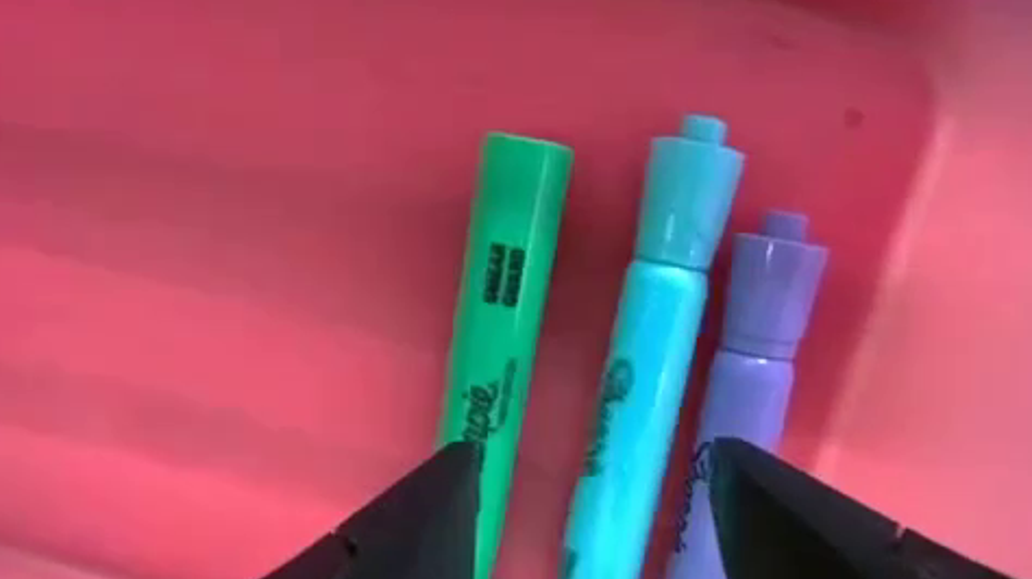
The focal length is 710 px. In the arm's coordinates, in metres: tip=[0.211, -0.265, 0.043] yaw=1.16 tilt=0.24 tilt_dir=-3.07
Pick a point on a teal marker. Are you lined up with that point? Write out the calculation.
Teal marker: at (621, 488)
Going straight down, the gripper lands at: (607, 415)
Error right in the image ≈ 0.003 m
Error up in the image ≈ -0.015 m
Image right, in the arm's axes = (cos(yaw), sin(yaw)) = (cos(1.16), sin(1.16)) = (0.399, 0.917)
Image up, in the arm's axes = (-sin(yaw), cos(yaw)) = (-0.917, 0.399)
Move = error right × image right + error up × image up = 0.003 × (0.399, 0.917) + (-0.015) × (-0.917, 0.399) = (0.015, -0.003) m
Goal = tip + move = (0.211, -0.265) + (0.015, -0.003) = (0.226, -0.268) m
Distance to move = √(0.015² + (-0.003)²) = 0.015 m
Lined up (within 0.02 m)? 0.015 < 0.02, so yes
